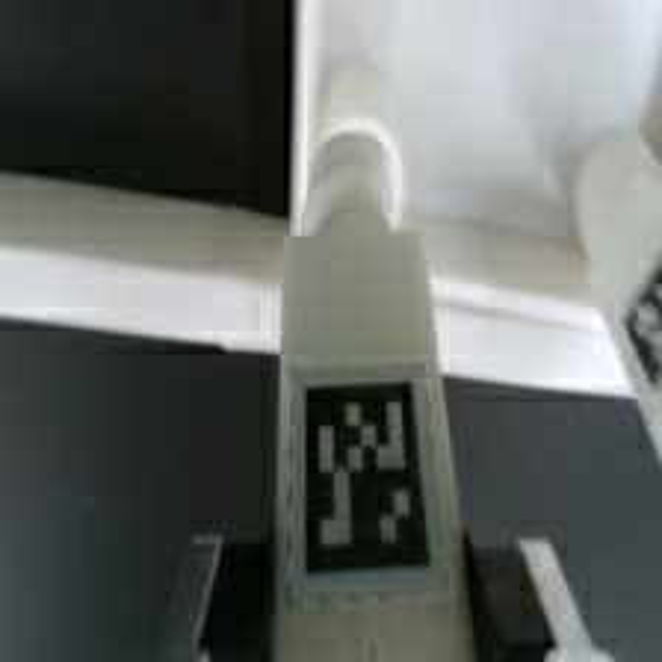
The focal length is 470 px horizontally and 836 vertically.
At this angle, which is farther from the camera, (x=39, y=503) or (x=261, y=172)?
(x=39, y=503)

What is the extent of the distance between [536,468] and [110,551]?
0.27 m

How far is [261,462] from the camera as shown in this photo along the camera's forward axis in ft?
0.91

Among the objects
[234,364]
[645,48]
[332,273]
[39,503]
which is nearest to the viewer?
[332,273]

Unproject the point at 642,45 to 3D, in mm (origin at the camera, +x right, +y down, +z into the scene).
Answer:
(124, -64, 189)

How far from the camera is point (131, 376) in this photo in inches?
9.92

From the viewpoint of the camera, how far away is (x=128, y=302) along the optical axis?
0.19m

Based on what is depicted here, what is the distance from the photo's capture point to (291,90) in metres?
0.19

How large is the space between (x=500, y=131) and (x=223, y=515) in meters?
0.20

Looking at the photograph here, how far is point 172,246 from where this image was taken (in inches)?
7.78

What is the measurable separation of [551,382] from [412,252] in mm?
153

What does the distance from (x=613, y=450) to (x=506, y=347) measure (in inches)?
4.53

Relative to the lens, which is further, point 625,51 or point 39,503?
point 39,503

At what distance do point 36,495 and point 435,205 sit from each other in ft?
0.84

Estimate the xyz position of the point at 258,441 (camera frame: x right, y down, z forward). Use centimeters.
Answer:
(-4.5, 3.8, 27.1)

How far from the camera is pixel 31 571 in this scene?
31.4 centimetres

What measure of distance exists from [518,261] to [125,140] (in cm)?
17.6

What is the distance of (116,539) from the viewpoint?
0.30 m

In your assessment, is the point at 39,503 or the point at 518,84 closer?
the point at 518,84

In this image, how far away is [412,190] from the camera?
0.694 ft

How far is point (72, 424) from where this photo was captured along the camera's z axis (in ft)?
0.87

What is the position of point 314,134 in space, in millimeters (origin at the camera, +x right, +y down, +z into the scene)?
(-8, -42, 180)

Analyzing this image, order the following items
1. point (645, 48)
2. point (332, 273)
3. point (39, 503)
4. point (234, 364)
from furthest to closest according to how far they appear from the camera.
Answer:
point (39, 503)
point (234, 364)
point (645, 48)
point (332, 273)
